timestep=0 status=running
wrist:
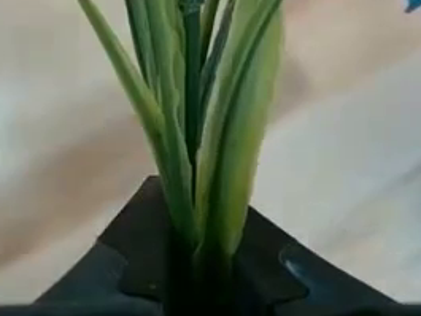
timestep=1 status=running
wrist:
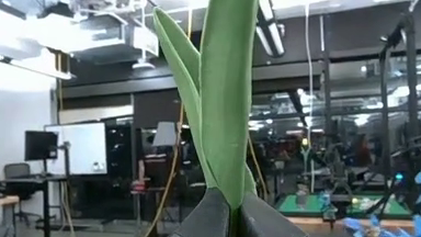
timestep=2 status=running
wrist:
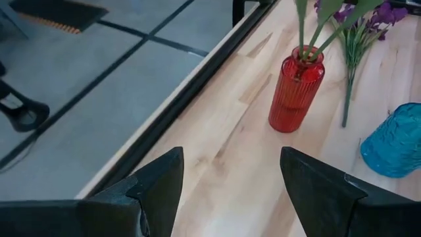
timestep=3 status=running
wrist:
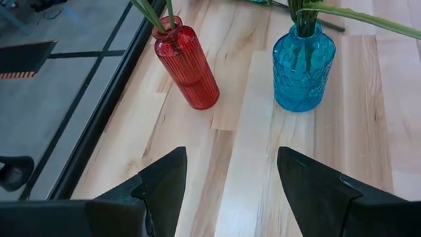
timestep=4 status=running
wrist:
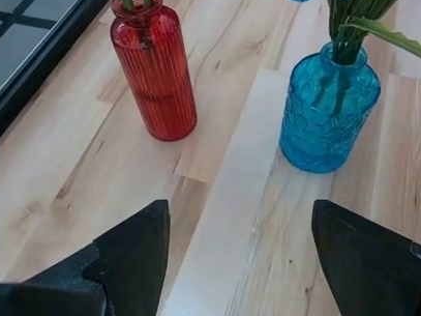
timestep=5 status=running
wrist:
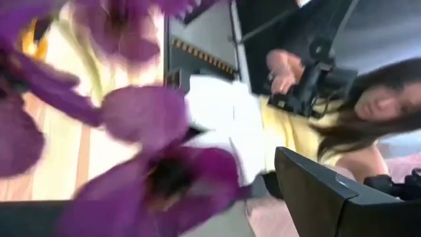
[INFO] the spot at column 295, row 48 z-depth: 193 cm
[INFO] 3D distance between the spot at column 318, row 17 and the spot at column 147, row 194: 219 cm
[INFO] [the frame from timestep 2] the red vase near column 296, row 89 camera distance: 27 cm
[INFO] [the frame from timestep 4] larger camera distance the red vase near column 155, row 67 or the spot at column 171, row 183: The spot at column 171, row 183
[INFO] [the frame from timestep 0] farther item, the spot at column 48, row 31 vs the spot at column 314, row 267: The spot at column 48, row 31
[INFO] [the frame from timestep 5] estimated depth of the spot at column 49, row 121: 28 cm
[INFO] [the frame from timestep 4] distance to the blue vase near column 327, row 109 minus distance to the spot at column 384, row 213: -4 cm
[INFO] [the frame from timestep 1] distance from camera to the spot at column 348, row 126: 474 cm
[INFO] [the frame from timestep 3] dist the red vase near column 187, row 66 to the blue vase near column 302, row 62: 13 cm
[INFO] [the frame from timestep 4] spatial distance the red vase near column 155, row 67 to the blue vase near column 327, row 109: 13 cm
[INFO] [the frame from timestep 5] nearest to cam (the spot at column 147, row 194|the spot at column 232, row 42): The spot at column 147, row 194
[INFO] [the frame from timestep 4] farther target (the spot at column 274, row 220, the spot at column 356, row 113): The spot at column 274, row 220
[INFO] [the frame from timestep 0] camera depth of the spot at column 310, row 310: 6 cm
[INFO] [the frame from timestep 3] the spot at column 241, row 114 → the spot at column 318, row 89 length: 10 cm
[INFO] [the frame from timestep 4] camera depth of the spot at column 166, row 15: 24 cm
